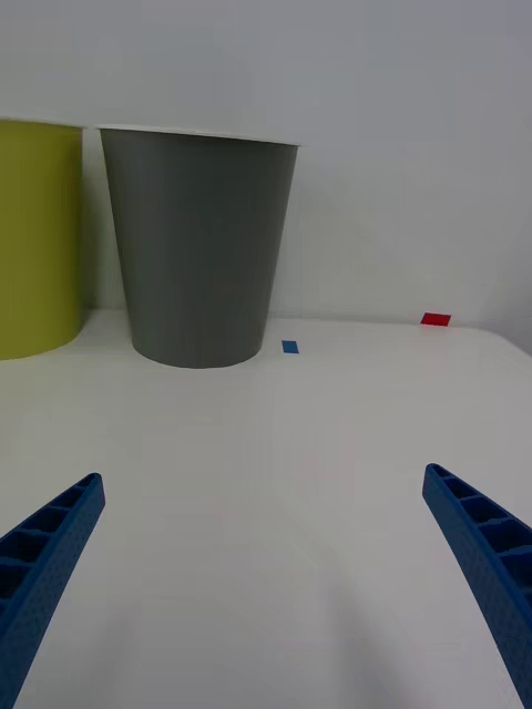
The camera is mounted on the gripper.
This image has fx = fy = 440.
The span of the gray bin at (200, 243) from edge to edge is 16.6 centimeters.
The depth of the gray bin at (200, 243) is 40.3 centimeters.
